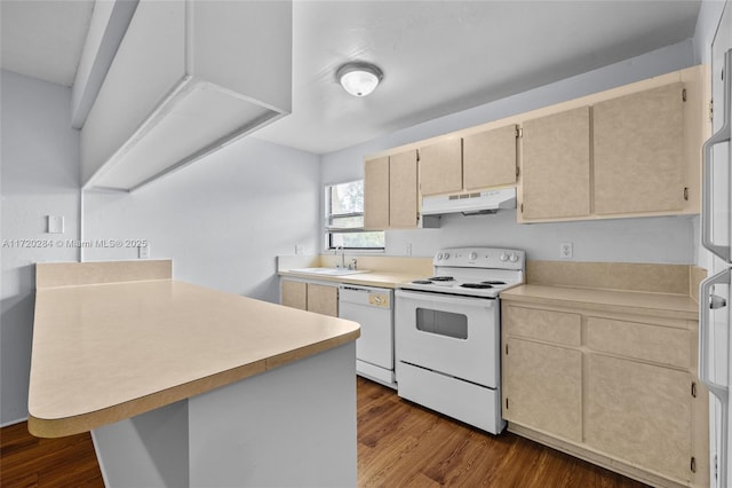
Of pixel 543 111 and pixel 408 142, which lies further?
pixel 408 142

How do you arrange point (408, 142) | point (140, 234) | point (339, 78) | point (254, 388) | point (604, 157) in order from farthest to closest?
point (408, 142) → point (140, 234) → point (339, 78) → point (604, 157) → point (254, 388)

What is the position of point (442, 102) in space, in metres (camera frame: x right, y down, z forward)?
(0.63, -1.16, 2.66)

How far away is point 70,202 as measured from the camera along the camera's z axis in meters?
2.36

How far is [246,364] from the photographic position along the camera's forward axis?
77 cm

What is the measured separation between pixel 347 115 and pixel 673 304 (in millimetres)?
2595

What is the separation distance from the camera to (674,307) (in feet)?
5.02

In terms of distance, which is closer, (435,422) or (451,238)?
(435,422)

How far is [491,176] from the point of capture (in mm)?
2365

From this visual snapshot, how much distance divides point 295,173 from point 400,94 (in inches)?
70.4

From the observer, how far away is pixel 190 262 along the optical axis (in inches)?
117

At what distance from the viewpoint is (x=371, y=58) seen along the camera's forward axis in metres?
2.04

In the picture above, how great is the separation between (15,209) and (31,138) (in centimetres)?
51

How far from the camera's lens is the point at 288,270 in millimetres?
3635

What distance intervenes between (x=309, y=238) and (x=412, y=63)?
244cm

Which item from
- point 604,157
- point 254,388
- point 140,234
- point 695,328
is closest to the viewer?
point 254,388

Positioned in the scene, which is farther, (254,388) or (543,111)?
(543,111)

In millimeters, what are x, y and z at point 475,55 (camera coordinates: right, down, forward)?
(677, -1165, 2004)

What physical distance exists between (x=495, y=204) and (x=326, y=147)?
2261 mm

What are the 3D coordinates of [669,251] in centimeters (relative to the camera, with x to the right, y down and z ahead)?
(183, 4, 195)

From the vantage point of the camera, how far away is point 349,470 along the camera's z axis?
1.04m

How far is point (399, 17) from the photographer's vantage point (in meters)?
1.68

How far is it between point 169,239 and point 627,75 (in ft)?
12.0
